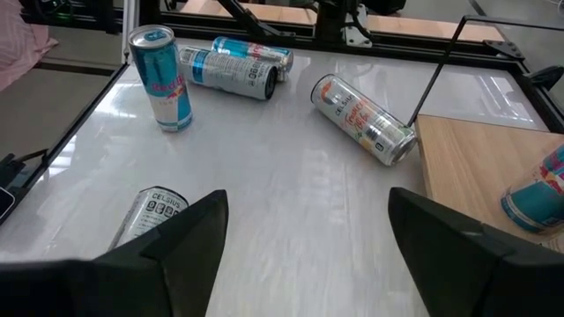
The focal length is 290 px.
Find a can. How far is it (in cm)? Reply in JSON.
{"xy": [152, 38], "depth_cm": 32.8}
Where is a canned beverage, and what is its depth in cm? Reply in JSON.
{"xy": [382, 135], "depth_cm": 36.3}
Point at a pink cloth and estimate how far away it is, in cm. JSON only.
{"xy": [26, 43], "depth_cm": 185.3}
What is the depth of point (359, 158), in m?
0.398
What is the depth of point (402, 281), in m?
0.294
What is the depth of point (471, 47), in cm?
58.2
